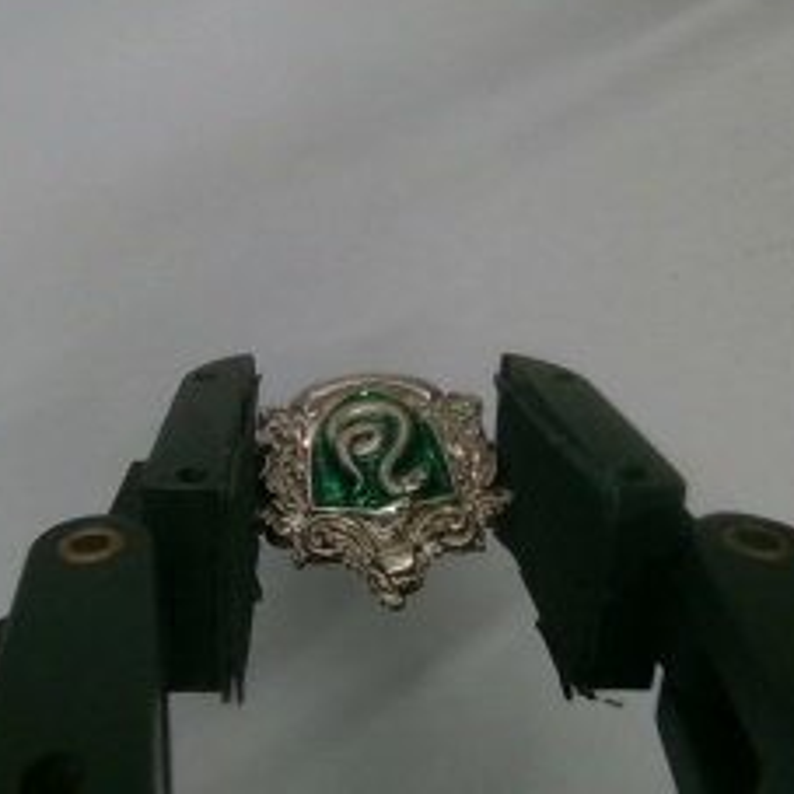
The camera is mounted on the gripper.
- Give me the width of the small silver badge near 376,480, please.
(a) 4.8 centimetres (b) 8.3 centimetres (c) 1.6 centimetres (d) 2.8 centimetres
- (d)
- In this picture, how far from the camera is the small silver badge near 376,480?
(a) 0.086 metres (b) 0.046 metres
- (a)
